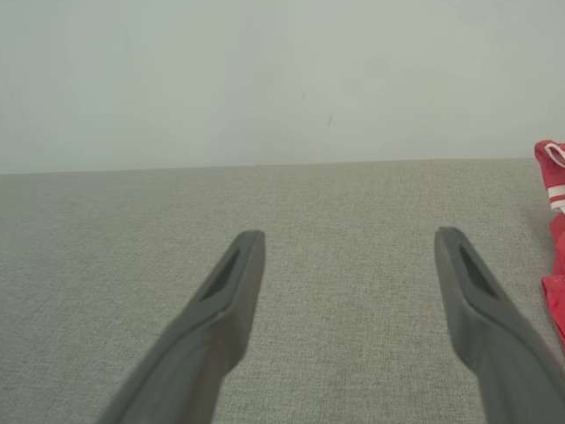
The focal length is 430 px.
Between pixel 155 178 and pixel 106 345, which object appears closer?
pixel 106 345

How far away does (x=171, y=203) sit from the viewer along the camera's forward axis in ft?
1.390

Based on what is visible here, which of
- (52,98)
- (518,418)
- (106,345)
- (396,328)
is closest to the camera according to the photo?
(518,418)

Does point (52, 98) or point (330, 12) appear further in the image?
point (52, 98)

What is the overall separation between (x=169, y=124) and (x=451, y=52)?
0.410 meters

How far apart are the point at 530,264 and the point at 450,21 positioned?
0.360 meters

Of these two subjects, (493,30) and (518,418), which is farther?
(493,30)

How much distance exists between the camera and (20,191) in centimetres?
52.2

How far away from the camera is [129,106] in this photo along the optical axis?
2.228ft

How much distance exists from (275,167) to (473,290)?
399 millimetres

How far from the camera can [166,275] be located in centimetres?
32.3

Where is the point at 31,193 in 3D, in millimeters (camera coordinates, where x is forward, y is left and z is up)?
(510, 261, 19)

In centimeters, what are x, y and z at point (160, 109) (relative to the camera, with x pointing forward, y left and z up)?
(66.6, 17.0, 14.7)

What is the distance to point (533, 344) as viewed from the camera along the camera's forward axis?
0.222 feet

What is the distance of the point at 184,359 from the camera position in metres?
0.075

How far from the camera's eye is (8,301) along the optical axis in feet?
1.092

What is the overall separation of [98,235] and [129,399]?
345 mm

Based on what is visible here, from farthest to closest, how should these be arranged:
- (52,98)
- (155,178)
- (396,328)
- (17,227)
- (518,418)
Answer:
(52,98)
(155,178)
(17,227)
(396,328)
(518,418)

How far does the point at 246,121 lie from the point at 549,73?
1.347 feet

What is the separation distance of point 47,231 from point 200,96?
302 millimetres

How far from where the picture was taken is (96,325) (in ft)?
0.958

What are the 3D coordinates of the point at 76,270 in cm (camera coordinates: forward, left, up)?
(35.0, 15.0, -4.4)

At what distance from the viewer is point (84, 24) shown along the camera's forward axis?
2.081ft
